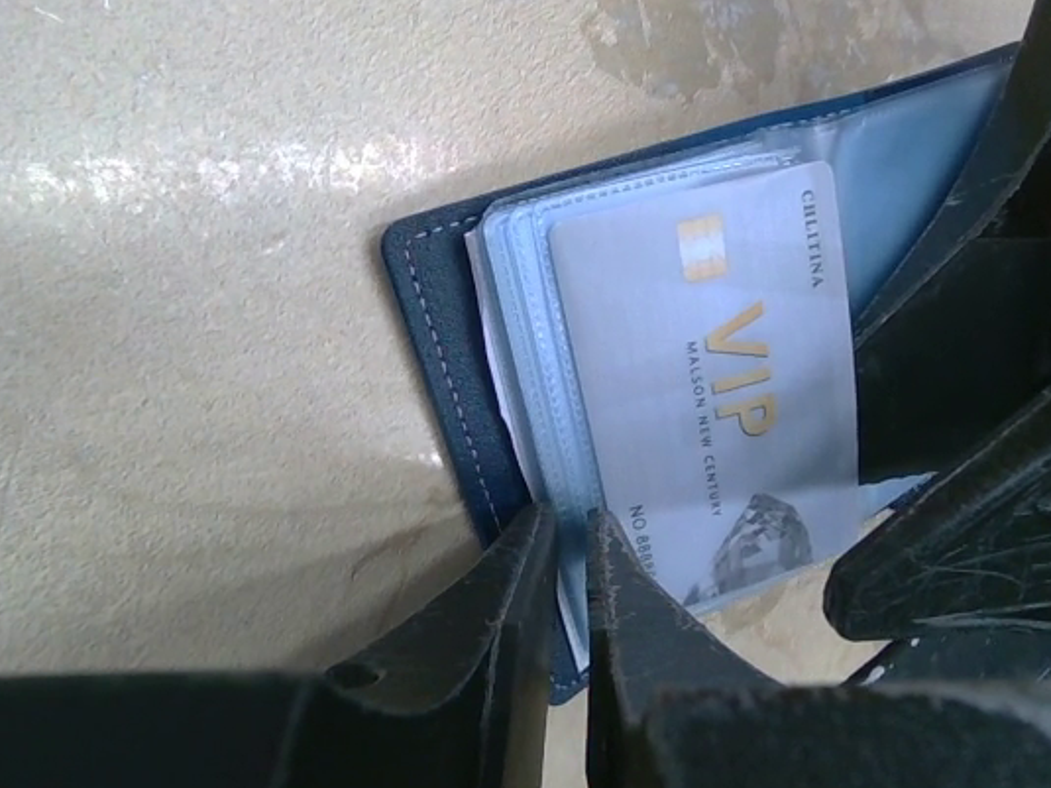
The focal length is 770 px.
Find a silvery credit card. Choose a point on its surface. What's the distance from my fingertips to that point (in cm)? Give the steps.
Where the fingertips would meet: at (567, 526), depth ≈ 14.8 cm
Silvery credit card: at (704, 293), depth ≈ 14.0 cm
Forward = object depth - fingertip depth = 14.0 - 14.8 = -0.8 cm
Right of the fingertips ≈ 2.5 cm
Down from the fingertips ≈ -4.4 cm
Straight-line distance = √(forward² + right² + down²) = √((-0.8)² + 2.5² + (-4.4)²) = 5.1 cm
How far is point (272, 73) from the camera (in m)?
0.114
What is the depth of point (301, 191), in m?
0.119
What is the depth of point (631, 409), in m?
0.143
